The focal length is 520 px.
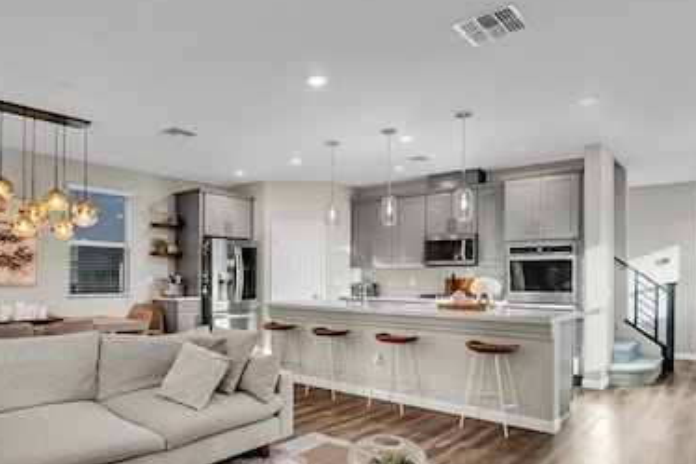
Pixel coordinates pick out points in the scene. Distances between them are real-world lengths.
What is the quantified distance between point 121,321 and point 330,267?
12.7ft

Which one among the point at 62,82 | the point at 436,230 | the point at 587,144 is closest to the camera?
the point at 62,82

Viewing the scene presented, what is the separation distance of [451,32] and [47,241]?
16.7 feet

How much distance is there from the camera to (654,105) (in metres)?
4.79

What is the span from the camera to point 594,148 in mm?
6037

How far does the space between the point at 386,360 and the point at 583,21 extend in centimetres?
330

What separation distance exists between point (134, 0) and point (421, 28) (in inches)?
64.0

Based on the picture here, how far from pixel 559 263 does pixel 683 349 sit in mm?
3691

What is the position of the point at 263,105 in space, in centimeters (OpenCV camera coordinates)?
(-75, -106, 450)

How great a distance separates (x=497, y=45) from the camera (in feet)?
11.6

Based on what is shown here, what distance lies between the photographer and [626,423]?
4655 millimetres

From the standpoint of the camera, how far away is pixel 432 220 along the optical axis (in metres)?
7.80

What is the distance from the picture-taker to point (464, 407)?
15.4ft

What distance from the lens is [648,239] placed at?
9.01 metres

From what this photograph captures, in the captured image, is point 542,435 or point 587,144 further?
point 587,144

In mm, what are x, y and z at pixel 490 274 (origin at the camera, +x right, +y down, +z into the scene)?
(1956, 641, 7625)

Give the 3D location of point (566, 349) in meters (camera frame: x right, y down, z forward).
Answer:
(1.87, 1.05, 4.73)

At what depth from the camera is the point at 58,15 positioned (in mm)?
2898

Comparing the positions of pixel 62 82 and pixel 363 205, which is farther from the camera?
pixel 363 205

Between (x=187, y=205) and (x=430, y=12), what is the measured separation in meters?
5.18

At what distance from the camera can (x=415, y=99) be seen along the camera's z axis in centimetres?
449

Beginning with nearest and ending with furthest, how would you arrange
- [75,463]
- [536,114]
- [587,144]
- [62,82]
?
[75,463] → [62,82] → [536,114] → [587,144]

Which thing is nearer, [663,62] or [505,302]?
[663,62]
